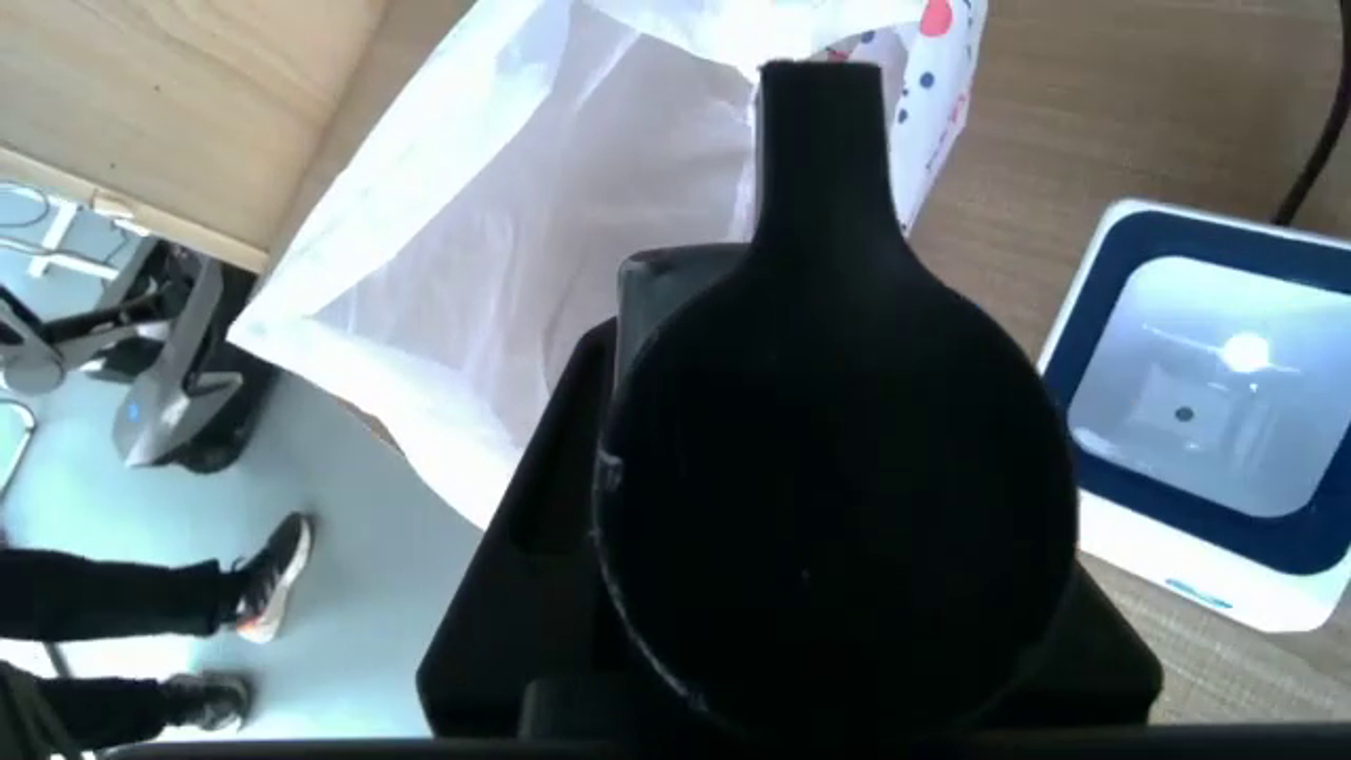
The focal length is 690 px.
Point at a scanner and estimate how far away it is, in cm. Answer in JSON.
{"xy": [1206, 442], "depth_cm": 20.0}
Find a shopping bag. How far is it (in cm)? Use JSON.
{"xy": [526, 252], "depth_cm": 39.4}
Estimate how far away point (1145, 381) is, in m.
0.209
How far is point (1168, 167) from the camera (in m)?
0.278
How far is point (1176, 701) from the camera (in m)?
0.233
